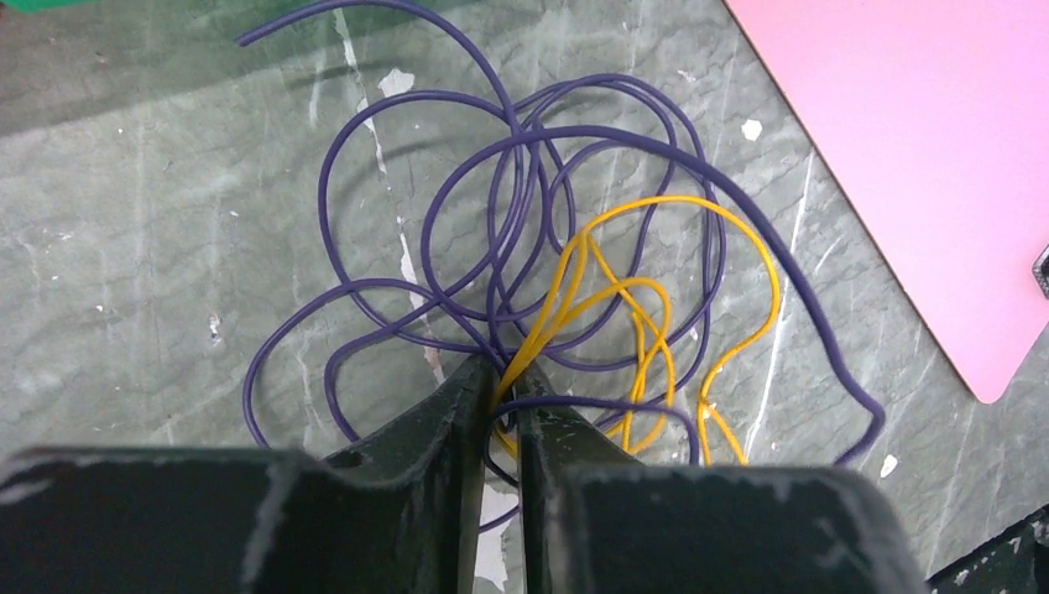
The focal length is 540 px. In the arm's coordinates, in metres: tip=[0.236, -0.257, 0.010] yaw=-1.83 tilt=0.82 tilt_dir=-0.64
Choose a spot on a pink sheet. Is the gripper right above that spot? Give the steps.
Pink sheet: pixel (912, 77)
Going straight down, the gripper lands at: (495, 358)
Offset right in the image: about 0.156 m
Offset up in the image: about 0.092 m
Image right, in the arm's axes = (cos(yaw), sin(yaw)) = (cos(-1.83), sin(-1.83)) = (-0.256, -0.967)
Image up, in the arm's axes = (-sin(yaw), cos(yaw)) = (0.967, -0.256)
Move = offset right * image right + offset up * image up = 0.156 * (-0.256, -0.967) + 0.092 * (0.967, -0.256) = (0.049, -0.174) m
Goal = tip + move = (0.236, -0.257) + (0.049, -0.174) = (0.285, -0.431) m
Length of the move = sqrt(0.049^2 + (-0.174)^2) = 0.181 m
Lined up (within 0.02 m)? 0.181 >= 0.02, so no
